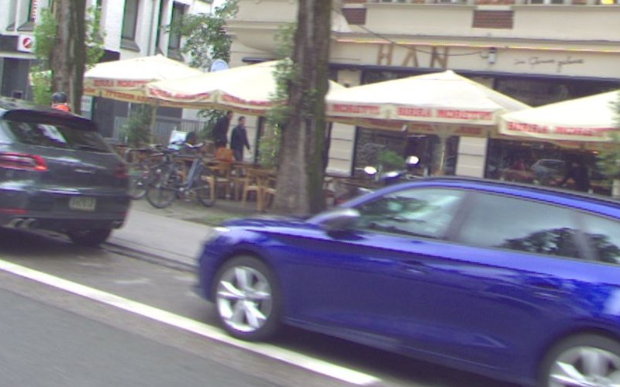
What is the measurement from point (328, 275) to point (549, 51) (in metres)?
13.4

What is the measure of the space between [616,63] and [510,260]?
13.0m

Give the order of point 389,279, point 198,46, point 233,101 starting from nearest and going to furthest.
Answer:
1. point 389,279
2. point 233,101
3. point 198,46

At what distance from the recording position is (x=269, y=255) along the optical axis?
5.79 metres

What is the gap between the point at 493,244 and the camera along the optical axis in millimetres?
4812

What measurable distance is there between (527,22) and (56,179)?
496 inches

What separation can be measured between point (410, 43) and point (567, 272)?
15.4 metres

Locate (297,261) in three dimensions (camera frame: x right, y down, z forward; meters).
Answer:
(-0.08, 0.48, 5.71)

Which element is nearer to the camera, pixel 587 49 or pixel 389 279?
pixel 389 279

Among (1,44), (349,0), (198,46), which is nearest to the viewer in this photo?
(349,0)

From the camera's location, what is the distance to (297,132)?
40.6ft

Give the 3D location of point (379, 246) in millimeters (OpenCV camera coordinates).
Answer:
(493, 357, 5331)

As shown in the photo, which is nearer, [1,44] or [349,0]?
[349,0]

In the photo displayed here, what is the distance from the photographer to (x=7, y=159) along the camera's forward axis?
8.11m

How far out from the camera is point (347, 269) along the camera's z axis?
5.42 metres

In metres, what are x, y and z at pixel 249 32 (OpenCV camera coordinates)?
(-1.61, -4.24, 21.07)

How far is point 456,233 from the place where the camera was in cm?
507

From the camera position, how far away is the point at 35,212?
321 inches

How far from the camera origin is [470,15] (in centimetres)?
1842

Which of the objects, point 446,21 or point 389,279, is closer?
point 389,279

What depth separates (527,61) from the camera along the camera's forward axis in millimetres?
17495

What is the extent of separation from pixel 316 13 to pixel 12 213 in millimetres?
5998

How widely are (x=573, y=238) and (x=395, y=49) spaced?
50.8ft
